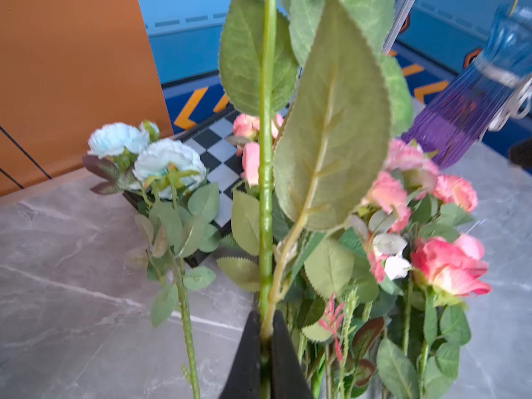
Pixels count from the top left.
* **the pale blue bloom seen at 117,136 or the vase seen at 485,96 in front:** pale blue bloom
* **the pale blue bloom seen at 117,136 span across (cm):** 3.5
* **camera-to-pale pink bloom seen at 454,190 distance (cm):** 34.1
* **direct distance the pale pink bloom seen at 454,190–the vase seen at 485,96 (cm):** 13.5
